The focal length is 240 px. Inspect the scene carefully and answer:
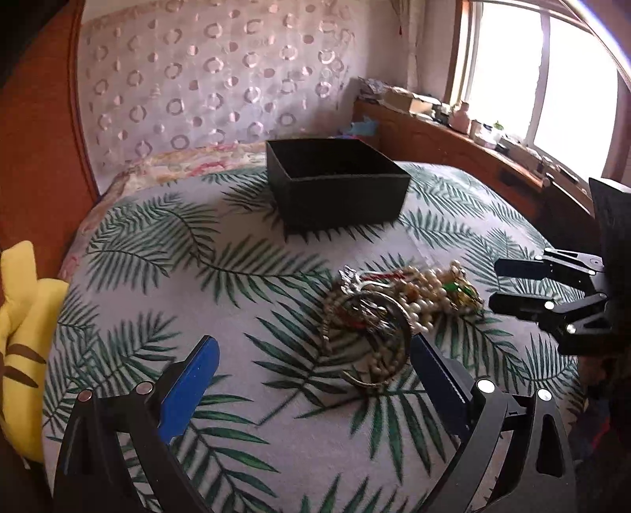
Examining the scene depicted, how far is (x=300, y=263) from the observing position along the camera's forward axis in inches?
7.87

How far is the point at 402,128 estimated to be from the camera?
1.51 metres

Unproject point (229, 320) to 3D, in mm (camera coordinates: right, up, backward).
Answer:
(-59, -35, -157)

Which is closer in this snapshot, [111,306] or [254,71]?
[111,306]

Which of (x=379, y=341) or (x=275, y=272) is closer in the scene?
(x=379, y=341)

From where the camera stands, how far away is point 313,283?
0.611 feet

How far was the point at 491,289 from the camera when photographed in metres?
0.19

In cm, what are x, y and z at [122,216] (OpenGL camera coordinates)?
(-25.4, 6.9, -23.9)

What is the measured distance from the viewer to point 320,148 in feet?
0.95

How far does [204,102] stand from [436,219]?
6.524ft

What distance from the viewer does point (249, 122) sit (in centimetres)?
171.8

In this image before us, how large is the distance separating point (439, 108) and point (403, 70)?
536 mm

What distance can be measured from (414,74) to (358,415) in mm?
2393

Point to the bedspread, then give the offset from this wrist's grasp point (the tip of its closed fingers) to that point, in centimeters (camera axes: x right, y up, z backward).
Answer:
(165, 253), offset (-14.1, 4.9, -6.7)

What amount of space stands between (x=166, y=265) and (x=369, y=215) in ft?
0.66

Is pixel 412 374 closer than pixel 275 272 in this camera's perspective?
Yes

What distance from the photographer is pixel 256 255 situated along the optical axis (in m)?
0.20

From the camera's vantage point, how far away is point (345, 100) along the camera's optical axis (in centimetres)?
184.4
